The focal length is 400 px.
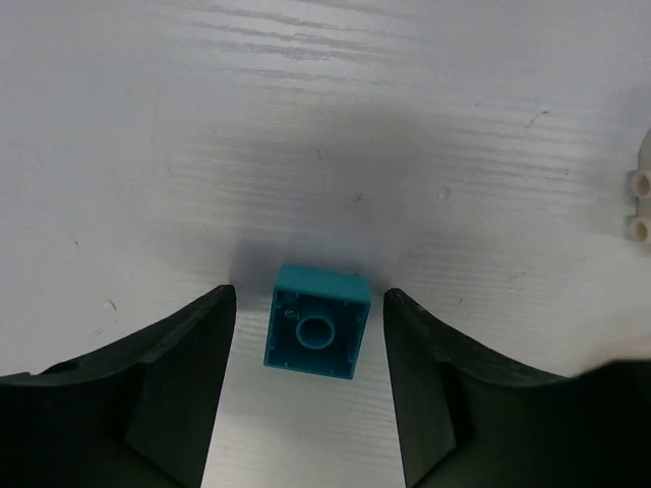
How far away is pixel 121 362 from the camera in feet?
0.258

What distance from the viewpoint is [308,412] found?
171 mm

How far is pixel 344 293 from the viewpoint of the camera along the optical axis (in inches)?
5.11

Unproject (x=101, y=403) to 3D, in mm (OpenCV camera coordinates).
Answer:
(-33, 23, 59)

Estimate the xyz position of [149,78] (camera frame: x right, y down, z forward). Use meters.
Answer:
(-0.056, -0.056, 0.129)

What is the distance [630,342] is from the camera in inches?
6.12

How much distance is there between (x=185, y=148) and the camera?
0.136 metres

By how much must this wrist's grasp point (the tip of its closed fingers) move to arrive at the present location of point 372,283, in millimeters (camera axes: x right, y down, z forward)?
(25, -4, 1)

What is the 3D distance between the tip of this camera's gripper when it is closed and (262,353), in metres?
0.034

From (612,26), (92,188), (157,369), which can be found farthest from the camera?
(92,188)

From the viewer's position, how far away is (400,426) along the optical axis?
11.0cm

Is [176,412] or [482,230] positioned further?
[482,230]

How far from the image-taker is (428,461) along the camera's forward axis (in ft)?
0.262

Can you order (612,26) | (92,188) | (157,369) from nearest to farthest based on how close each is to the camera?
(157,369)
(612,26)
(92,188)

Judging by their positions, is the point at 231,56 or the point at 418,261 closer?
the point at 231,56

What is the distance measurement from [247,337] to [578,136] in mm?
139

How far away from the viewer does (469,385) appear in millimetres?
62

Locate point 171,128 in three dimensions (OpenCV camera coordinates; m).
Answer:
(-0.051, -0.041, 0.134)

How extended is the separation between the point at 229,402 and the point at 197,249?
0.070 metres

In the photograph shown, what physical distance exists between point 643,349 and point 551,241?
0.208 feet

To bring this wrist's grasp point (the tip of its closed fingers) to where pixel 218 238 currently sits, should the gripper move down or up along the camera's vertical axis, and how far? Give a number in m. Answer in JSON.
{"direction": "up", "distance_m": 0.021}

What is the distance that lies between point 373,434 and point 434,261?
0.084 m

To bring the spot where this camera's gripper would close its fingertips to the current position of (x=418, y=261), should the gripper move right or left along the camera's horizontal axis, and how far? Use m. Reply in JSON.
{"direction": "right", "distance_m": 0.041}

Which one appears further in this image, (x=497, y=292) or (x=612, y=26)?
(x=497, y=292)

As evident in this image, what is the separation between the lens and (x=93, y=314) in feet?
0.522

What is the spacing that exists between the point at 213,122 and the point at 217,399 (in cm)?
8.9

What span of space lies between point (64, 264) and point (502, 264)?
0.167 metres
